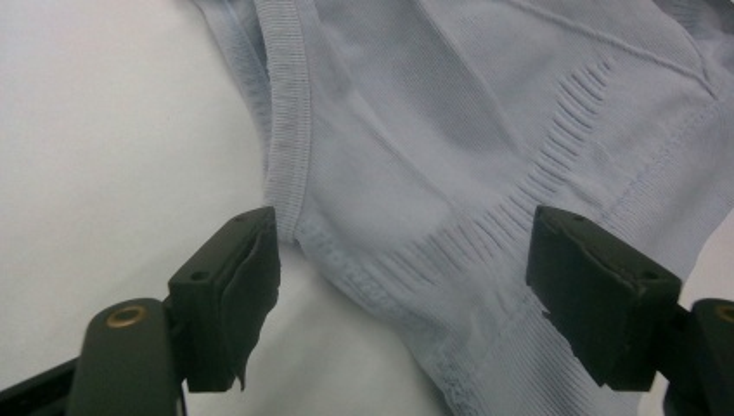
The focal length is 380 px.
The camera sees pixel column 409, row 193 at a depth of 12.0 cm.
The depth at pixel column 497, row 175 is 14.2 cm.
When pixel column 288, row 132 and pixel column 184, row 143 are compared by camera distance, the farther is pixel column 184, row 143.
Looking through the camera, pixel column 508, row 359 is about 10.1 cm away.
Pixel column 551, row 253 and pixel column 404, row 208 differ in depth, and the closer of them is pixel column 551, row 253.
